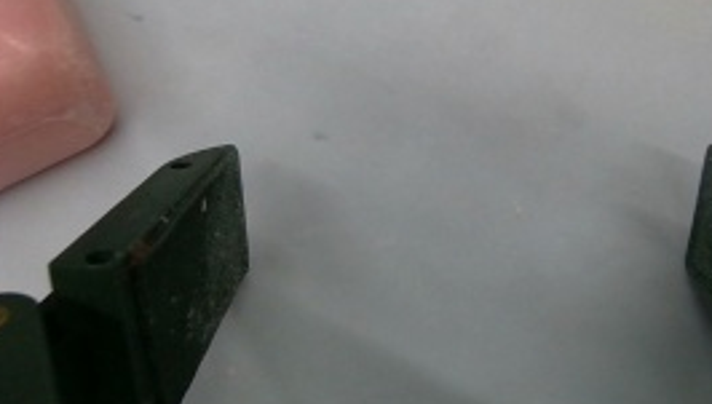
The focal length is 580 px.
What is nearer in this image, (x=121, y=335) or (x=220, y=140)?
(x=121, y=335)

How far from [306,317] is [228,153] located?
0.104 ft

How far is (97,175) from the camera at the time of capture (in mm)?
118

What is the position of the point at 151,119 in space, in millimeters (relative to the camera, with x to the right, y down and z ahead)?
(-41, -17, 122)

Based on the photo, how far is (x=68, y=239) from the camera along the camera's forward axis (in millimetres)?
113

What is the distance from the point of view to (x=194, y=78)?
12.5 cm

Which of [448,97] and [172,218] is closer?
[172,218]

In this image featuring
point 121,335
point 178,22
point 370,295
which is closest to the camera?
point 121,335

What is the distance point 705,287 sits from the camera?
9.3cm

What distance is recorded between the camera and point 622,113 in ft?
0.36

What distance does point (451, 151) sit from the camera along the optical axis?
0.11m

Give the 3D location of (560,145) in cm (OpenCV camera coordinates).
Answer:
(4.0, -1.1, 10.9)

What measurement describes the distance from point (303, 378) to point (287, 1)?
81 mm

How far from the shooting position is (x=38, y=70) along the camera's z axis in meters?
0.10

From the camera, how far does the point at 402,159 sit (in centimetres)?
11.2

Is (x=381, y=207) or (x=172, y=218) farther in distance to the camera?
(x=381, y=207)

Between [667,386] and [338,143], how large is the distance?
7.2 cm

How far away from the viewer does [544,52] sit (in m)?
0.12

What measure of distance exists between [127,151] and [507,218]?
75 millimetres

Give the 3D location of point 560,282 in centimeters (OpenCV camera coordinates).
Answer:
(3.6, 1.4, 9.9)

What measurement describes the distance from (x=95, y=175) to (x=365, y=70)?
0.06 meters

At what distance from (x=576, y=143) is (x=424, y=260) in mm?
38

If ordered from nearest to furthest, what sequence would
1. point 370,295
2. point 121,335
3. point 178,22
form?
point 121,335 → point 370,295 → point 178,22
